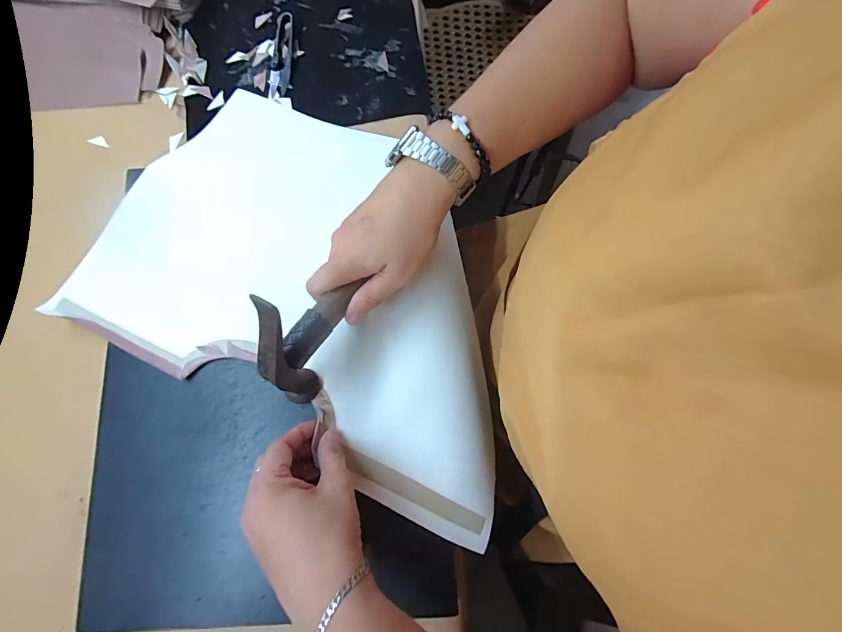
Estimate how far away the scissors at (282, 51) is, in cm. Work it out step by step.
Edge pixels: (287, 11), (275, 100)
Actual size parallel to the image plane ≈ 10.0 cm
Size in pixels = √((287 − 275)² + (100 − 11)²) = 90 px
Focal length ≈ 380 px
Distance from the camera = focal length × actual size / size in pixels = 380 × 10.0 / 90 = 42.2 cm
